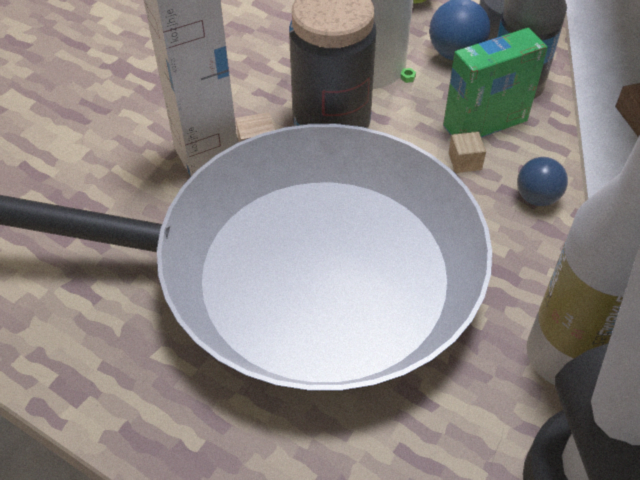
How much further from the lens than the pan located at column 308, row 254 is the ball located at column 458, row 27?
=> Around 10.5 cm deeper.
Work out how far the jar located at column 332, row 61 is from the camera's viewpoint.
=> 61.7 cm.
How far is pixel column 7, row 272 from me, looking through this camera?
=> Approximately 61.4 cm.
